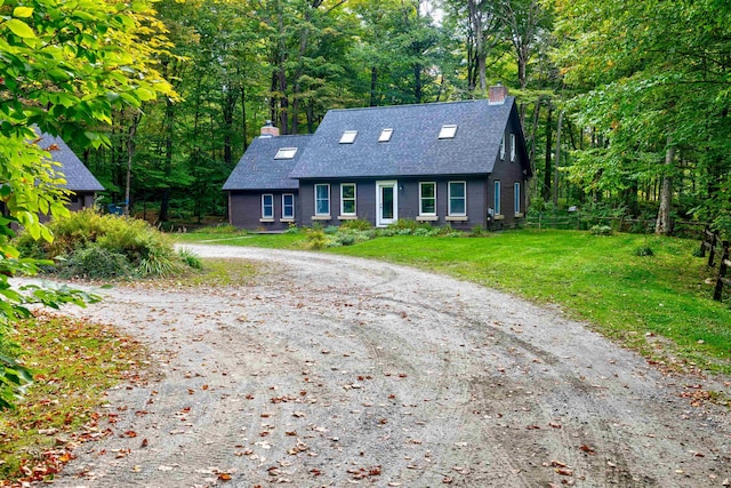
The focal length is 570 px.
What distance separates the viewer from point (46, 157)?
322 centimetres

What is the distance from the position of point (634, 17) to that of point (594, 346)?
273 inches

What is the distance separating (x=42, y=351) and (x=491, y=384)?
554 cm

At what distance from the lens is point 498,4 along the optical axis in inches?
1298

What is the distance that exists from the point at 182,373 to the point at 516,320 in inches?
214

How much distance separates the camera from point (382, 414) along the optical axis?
5.44 metres

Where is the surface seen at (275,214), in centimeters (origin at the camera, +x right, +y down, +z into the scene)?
(-457, -151, 2889)

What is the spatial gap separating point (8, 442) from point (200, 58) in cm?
3241

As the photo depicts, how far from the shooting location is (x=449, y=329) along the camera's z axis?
8828 mm

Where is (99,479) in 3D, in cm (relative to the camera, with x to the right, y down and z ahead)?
(-191, 169, 407)

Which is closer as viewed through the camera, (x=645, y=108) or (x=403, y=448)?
(x=403, y=448)

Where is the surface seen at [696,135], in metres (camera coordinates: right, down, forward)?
(6.55, -2.15, 11.24)

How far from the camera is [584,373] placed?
6773mm

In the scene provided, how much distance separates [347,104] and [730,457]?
35.3m

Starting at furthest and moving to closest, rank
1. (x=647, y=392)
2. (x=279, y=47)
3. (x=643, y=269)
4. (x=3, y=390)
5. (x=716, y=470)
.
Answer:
(x=279, y=47)
(x=643, y=269)
(x=647, y=392)
(x=716, y=470)
(x=3, y=390)

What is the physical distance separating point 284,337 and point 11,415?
12.4 ft

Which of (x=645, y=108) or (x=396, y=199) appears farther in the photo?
(x=396, y=199)

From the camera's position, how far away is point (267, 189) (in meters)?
28.5

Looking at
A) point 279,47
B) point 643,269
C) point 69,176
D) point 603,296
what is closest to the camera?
point 603,296

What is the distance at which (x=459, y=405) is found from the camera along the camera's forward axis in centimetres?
568

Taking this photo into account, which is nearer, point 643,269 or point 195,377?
point 195,377

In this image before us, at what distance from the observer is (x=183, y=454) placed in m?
4.52

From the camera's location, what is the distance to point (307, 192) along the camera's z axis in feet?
88.8
